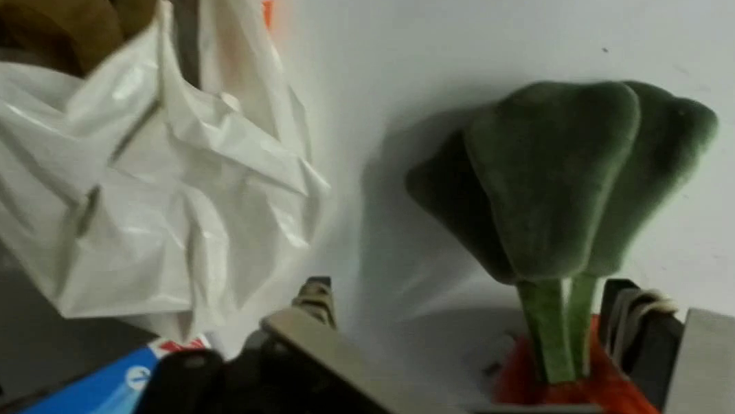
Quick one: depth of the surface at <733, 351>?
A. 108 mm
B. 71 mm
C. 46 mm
A
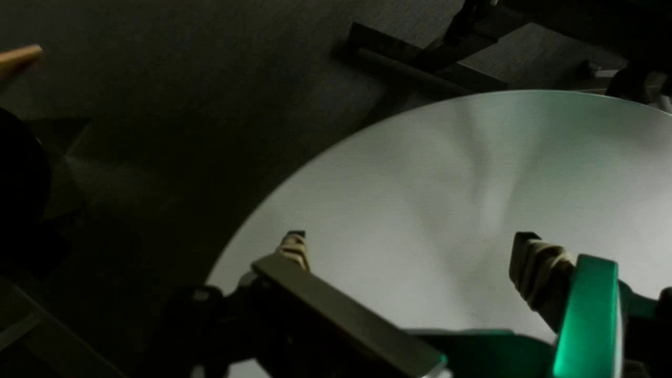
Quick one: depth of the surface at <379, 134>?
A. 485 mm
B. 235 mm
A
